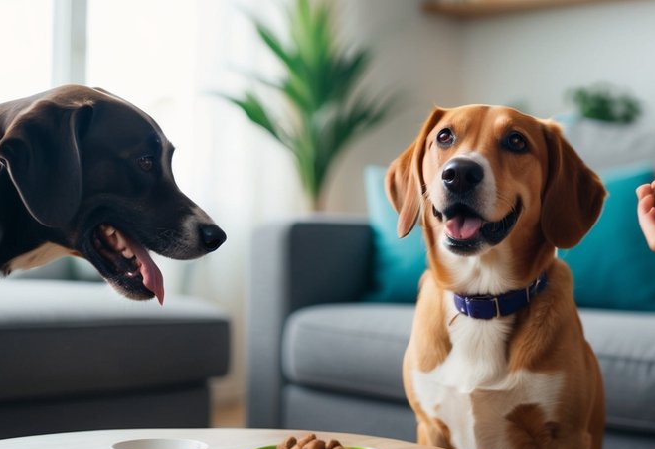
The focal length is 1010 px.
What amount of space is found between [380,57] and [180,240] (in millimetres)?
3351

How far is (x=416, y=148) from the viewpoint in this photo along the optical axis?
1.81m

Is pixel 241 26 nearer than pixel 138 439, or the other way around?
pixel 138 439

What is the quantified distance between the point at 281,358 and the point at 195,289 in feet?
4.09

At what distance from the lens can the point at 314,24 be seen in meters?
4.01

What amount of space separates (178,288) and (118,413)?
4.93ft

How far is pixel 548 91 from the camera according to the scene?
15.6ft

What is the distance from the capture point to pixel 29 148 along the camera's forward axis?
1.41m

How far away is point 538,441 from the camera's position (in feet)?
5.28

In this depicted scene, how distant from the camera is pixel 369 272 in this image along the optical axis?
3.16 m

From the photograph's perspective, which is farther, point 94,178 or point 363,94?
point 363,94

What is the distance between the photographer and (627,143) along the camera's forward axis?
3.14 m

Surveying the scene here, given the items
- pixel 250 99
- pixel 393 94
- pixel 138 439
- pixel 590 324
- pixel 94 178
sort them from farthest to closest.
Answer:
pixel 393 94
pixel 250 99
pixel 590 324
pixel 94 178
pixel 138 439

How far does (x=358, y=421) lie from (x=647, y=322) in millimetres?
827

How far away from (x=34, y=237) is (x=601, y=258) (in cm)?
176

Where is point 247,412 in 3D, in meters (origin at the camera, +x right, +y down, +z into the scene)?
(-0.23, 0.56, 3.06)

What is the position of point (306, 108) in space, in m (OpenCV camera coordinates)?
(-0.08, -0.46, 4.03)

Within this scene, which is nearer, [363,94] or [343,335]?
[343,335]

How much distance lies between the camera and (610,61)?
455 centimetres

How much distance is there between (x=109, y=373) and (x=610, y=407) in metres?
1.18

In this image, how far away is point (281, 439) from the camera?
1397 mm

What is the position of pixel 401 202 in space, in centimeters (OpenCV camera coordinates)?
(14, -4, 187)

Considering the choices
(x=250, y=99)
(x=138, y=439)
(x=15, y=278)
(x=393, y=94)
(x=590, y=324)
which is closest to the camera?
(x=138, y=439)
